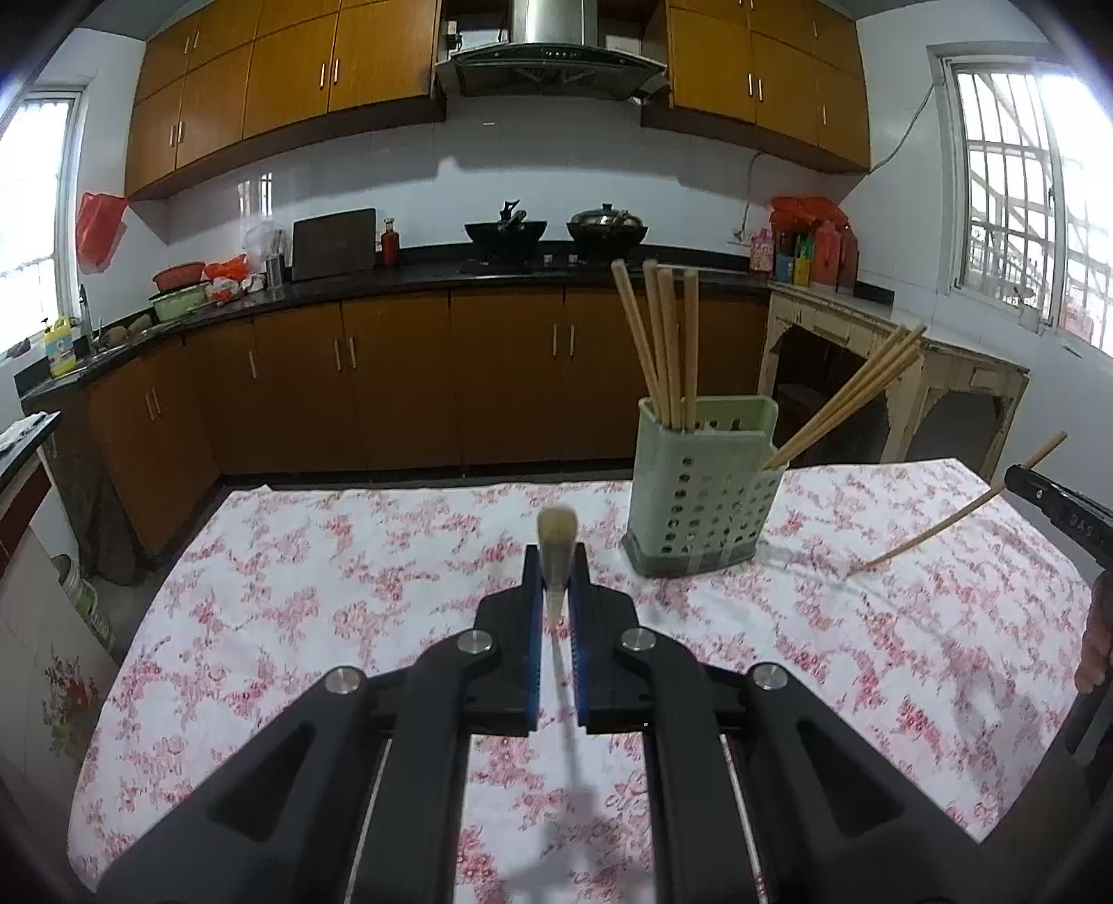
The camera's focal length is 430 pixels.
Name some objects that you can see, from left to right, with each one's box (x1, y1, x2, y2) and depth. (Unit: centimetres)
wooden cabinet: [254, 303, 364, 472], 132.8 cm
wooden cabinet: [342, 292, 461, 469], 137.0 cm
wooden cabinet: [451, 289, 567, 465], 142.0 cm
green plastic basket: [623, 396, 785, 577], 32.2 cm

